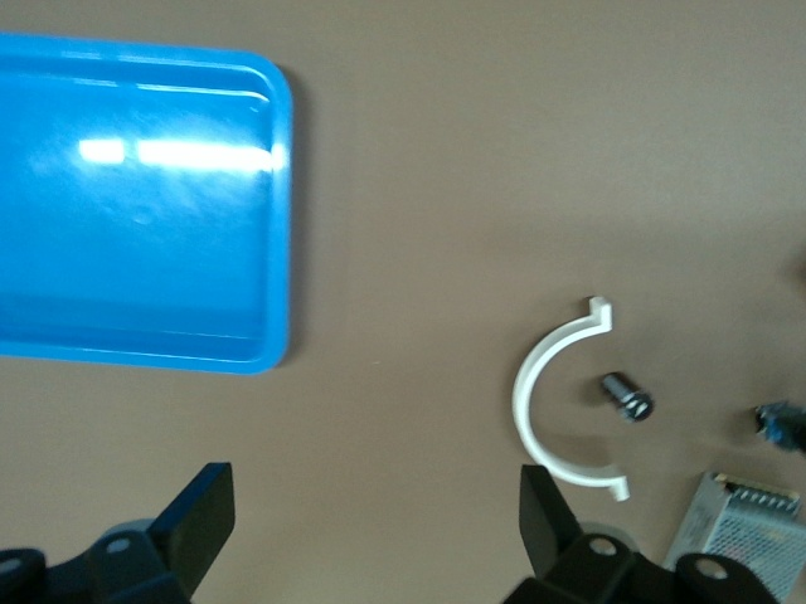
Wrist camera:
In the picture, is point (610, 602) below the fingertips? yep
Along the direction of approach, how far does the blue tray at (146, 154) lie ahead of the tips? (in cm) 26.7 centimeters
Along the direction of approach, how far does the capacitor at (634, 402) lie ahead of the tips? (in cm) 24.5 centimeters
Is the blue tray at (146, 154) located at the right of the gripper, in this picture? nope
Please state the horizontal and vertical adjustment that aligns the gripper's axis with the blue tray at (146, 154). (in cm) left: 21.4 centimeters; up: 17.1 centimeters
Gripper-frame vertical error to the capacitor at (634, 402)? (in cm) down: 3.9 centimeters
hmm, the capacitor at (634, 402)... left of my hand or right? right
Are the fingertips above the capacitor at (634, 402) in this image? nope
